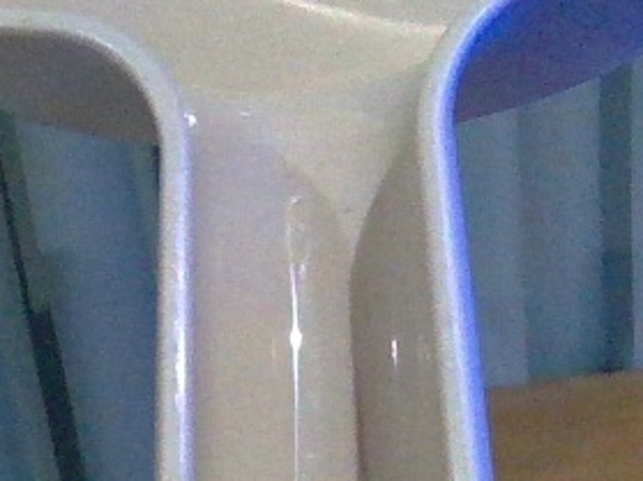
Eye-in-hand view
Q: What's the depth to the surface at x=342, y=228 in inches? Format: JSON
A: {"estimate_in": 4.2}
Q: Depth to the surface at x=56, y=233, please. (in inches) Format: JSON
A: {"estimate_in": 28.9}
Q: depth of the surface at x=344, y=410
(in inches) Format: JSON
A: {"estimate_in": 3.8}
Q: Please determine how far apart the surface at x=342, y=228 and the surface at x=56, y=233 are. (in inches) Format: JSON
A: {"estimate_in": 26.2}
